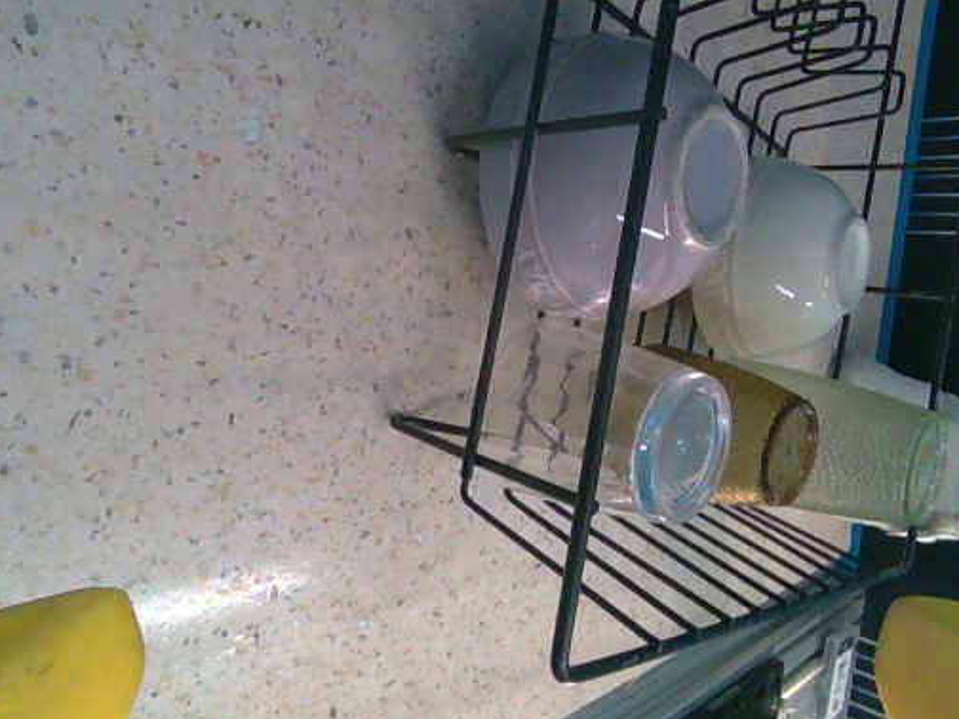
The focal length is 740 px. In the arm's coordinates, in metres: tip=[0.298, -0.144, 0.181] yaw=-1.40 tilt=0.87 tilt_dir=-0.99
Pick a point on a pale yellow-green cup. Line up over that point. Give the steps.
Pale yellow-green cup: at (866, 459)
Where the gripper would land: (64, 414)
Error right in the image ≈ 0.301 m
Error up in the image ≈ -0.053 m
Image right, in the arm's axes = (cos(yaw), sin(yaw)) = (cos(-1.40), sin(-1.40)) = (0.170, -0.985)
Image up, in the arm's axes = (-sin(yaw), cos(yaw)) = (0.985, 0.170)
Move = error right · image right + error up · image up = 0.301 · (0.170, -0.985) + (-0.053) · (0.985, 0.170) = (-0.001, -0.305) m
New position = tip + move = (0.298, -0.144) + (-0.001, -0.305) = (0.297, -0.449) m
Length of the move = √((-0.001)² + (-0.305)²) = 0.305 m
Lined up before the move (within 0.02 m)? 0.305 ≥ 0.02, so no
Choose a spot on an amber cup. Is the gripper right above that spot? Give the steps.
Amber cup: at (752, 442)
Where the gripper would land: (64, 414)
Error right in the image ≈ 0.221 m
Error up in the image ≈ -0.032 m
Image right, in the arm's axes = (cos(yaw), sin(yaw)) = (cos(-1.40), sin(-1.40)) = (0.170, -0.985)
Image up, in the arm's axes = (-sin(yaw), cos(yaw)) = (0.985, 0.170)
Move = error right · image right + error up · image up = 0.221 · (0.170, -0.985) + (-0.032) · (0.985, 0.170) = (0.006, -0.223) m
New position = tip + move = (0.298, -0.144) + (0.006, -0.223) = (0.304, -0.367) m
Length of the move = √(0.006² + (-0.223)²) = 0.223 m
Lined up (within 0.02 m)? 0.223 ≥ 0.02, so no
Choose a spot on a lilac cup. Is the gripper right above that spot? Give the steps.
Lilac cup: at (609, 174)
Where the gripper would land: (64, 414)
Error right in the image ≈ 0.143 m
Error up in the image ≈ 0.071 m
Image right, in the arm's axes = (cos(yaw), sin(yaw)) = (cos(-1.40), sin(-1.40)) = (0.170, -0.985)
Image up, in the arm's axes = (-sin(yaw), cos(yaw)) = (0.985, 0.170)
Move = error right · image right + error up · image up = 0.143 · (0.170, -0.985) + 0.071 · (0.985, 0.170) = (0.094, -0.129) m
New position = tip + move = (0.298, -0.144) + (0.094, -0.129) = (0.392, -0.273) m
Length of the move = √(0.094² + (-0.129)²) = 0.160 m
Lined up (within 0.02 m)? 0.160 ≥ 0.02, so no
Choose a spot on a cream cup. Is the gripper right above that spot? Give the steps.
Cream cup: at (790, 271)
Where the gripper would land: (64, 414)
Error right in the image ≈ 0.301 m
Error up in the image ≈ 0.034 m
Image right, in the arm's axes = (cos(yaw), sin(yaw)) = (cos(-1.40), sin(-1.40)) = (0.170, -0.985)
Image up, in the arm's axes = (-sin(yaw), cos(yaw)) = (0.985, 0.170)
Move = error right · image right + error up · image up = 0.301 · (0.170, -0.985) + 0.034 · (0.985, 0.170) = (0.085, -0.291) m
New position = tip + move = (0.298, -0.144) + (0.085, -0.291) = (0.383, -0.435) m
Length of the move = √(0.085² + (-0.291)²) = 0.303 m
Lined up (within 0.02 m)? 0.303 ≥ 0.02, so no
